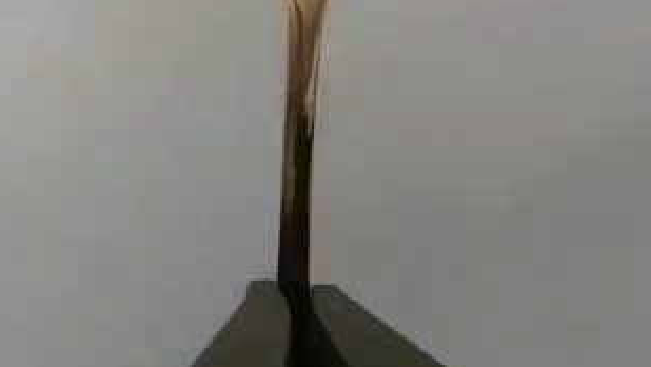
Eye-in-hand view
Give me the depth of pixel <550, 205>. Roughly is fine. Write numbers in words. fifteen centimetres
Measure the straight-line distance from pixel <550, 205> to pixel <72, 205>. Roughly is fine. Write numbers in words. ten centimetres
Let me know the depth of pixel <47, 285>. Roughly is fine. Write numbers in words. fifteen centimetres
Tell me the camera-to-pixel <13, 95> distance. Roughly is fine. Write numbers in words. fifteen centimetres
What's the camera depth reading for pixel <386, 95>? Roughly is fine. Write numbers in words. fifteen centimetres
